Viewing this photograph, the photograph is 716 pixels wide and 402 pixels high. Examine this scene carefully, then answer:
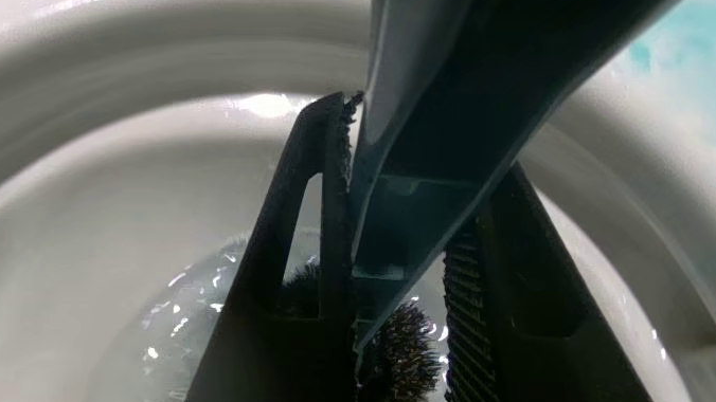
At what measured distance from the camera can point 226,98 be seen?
234mm

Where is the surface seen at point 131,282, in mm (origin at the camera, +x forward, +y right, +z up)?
(270, -89, -32)

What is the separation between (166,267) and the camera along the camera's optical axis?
0.276m

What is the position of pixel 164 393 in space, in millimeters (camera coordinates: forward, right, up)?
(283, -79, -78)

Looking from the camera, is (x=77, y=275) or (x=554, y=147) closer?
(x=554, y=147)

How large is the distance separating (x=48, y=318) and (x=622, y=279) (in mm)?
203

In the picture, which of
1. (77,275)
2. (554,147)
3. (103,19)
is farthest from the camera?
(77,275)

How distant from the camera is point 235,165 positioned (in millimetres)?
256

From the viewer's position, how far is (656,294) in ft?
0.731

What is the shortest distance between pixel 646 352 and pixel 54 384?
0.695 feet

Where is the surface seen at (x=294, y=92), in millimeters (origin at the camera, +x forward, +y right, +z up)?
(236, -22, 38)

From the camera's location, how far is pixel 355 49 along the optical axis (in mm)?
206

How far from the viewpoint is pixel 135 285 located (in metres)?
0.271

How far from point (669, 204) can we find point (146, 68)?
0.155 meters

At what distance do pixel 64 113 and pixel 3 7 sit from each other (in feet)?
0.142

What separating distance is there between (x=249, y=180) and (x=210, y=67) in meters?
0.059

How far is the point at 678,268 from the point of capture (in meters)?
0.205

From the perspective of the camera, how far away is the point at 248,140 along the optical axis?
24.9cm

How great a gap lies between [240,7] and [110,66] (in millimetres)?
43

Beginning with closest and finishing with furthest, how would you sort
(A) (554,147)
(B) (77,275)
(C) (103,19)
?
1. (C) (103,19)
2. (A) (554,147)
3. (B) (77,275)

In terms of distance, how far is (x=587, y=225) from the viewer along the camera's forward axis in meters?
0.230

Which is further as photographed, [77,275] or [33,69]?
[77,275]
